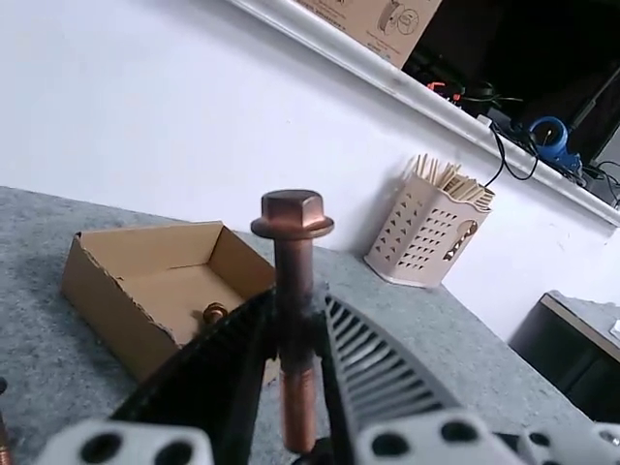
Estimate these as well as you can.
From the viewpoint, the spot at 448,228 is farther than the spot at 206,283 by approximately 23 centimeters.
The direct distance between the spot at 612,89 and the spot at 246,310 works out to 114 centimeters.
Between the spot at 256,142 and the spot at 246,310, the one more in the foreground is the spot at 246,310.
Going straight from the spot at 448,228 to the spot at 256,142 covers 32 centimeters.
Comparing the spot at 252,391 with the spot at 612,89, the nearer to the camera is the spot at 252,391.
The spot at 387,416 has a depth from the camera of 8 centimeters.
